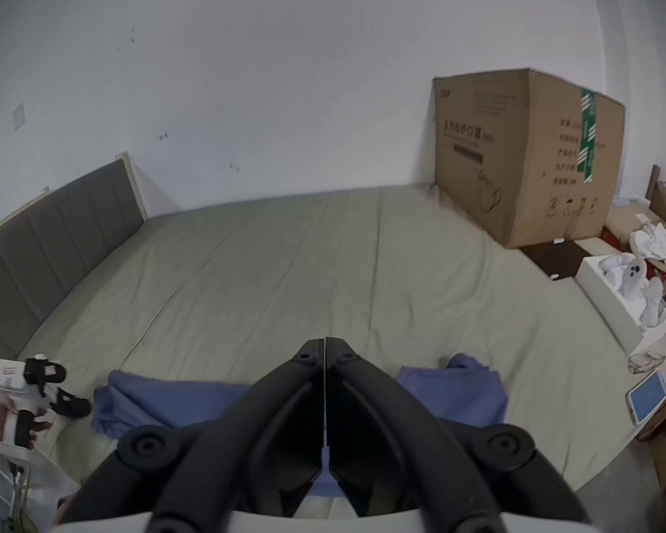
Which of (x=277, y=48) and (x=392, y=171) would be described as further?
(x=392, y=171)

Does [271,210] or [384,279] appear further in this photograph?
[271,210]

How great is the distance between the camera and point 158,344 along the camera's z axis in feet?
1.474

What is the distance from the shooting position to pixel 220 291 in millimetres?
588

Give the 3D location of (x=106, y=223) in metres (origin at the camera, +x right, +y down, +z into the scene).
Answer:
(-0.995, -0.156, 0.816)

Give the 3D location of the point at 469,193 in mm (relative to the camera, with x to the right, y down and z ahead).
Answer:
(493, -248, 809)

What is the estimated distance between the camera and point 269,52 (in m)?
0.761

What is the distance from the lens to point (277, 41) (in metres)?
0.733

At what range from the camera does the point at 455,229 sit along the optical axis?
0.738 metres

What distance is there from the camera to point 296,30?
0.711 meters

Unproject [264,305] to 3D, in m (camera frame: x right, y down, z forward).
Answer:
(-0.147, 0.087, 0.541)

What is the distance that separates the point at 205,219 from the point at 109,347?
0.688 m

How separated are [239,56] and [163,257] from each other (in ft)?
2.811

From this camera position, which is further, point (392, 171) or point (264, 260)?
point (392, 171)

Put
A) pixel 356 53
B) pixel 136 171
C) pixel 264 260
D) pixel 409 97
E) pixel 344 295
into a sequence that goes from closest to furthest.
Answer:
pixel 344 295 < pixel 264 260 < pixel 356 53 < pixel 409 97 < pixel 136 171

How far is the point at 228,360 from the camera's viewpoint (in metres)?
0.426

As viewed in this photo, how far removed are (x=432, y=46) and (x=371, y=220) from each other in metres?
0.824

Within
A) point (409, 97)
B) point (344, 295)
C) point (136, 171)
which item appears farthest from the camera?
point (136, 171)

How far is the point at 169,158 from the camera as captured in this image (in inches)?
38.83

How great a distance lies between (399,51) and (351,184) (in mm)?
641

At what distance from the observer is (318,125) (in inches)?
37.79

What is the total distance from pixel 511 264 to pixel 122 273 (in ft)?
3.939

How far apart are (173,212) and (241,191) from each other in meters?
0.413
